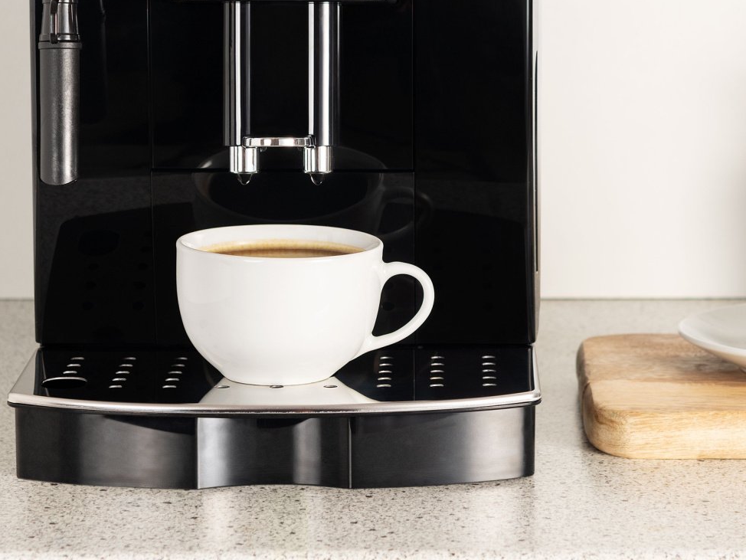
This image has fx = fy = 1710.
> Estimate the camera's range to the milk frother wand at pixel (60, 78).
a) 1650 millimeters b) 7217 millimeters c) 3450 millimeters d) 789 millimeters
d
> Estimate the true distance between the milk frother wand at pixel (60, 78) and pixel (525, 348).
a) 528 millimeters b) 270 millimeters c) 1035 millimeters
b
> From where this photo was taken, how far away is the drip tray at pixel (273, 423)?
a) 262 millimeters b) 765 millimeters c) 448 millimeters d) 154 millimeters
b
